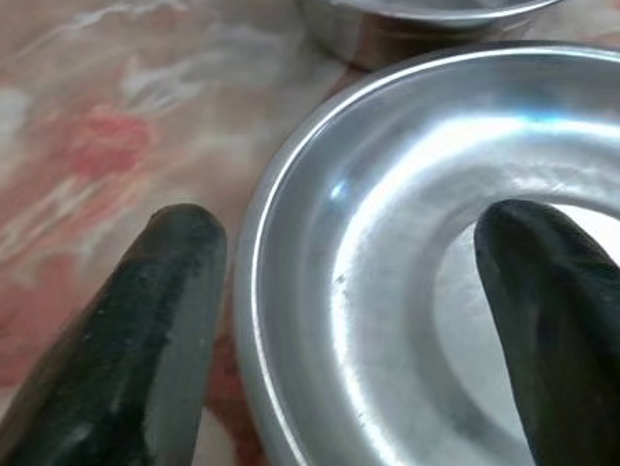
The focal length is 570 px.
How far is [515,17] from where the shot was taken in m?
0.201

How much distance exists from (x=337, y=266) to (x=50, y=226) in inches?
4.15

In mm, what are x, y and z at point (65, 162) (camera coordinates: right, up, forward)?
(-95, 27, 217)

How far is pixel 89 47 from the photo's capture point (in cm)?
26.7

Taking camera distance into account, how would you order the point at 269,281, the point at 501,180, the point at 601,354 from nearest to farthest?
the point at 601,354, the point at 269,281, the point at 501,180

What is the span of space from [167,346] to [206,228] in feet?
0.098

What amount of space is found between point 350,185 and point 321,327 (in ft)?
0.147

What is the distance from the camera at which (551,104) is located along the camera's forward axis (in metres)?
0.187

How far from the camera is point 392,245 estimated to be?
17.3 centimetres

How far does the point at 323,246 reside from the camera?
6.44 inches

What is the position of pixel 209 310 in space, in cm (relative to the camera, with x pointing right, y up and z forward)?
(-1.5, -1.2, 8.6)

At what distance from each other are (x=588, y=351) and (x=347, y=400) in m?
0.088

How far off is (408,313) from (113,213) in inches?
4.28

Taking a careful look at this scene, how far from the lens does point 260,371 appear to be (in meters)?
0.125

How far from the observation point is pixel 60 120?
9.17 inches

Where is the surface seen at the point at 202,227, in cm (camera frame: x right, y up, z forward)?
(-1.7, 0.1, 9.1)

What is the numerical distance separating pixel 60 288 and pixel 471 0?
0.686ft

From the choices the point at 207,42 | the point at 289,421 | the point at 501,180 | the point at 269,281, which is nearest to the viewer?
the point at 289,421

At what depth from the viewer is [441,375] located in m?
0.154

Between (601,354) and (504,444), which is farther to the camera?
(504,444)

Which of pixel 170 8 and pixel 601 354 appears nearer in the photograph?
pixel 601 354

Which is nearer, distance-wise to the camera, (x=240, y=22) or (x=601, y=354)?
(x=601, y=354)

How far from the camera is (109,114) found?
0.235 metres
